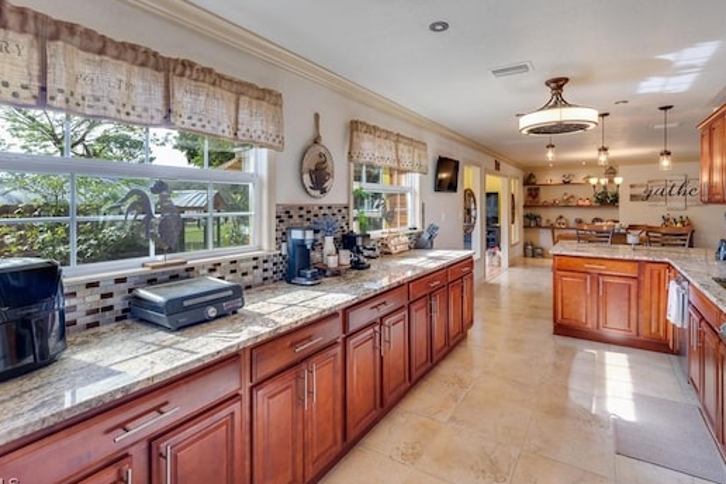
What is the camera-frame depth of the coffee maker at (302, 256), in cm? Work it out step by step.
Edges: (305, 227), (303, 285)
Actual size across the view ≈ 37.3 cm
Apparent size = √((305 − 303)² + (285 − 227)²) = 58 px
Focal length ≈ 370 px
Depth = focal length × actual size / apparent size = 370 × 37.3 / 58 = 237.9 cm
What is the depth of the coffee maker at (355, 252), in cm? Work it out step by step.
Edges: (347, 232), (360, 270)
Actual size across the view ≈ 31.3 cm
Apparent size = √((360 − 347)² + (270 − 232)²) = 40 px
Depth = focal length × actual size / apparent size = 370 × 31.3 / 40 = 289.5 cm
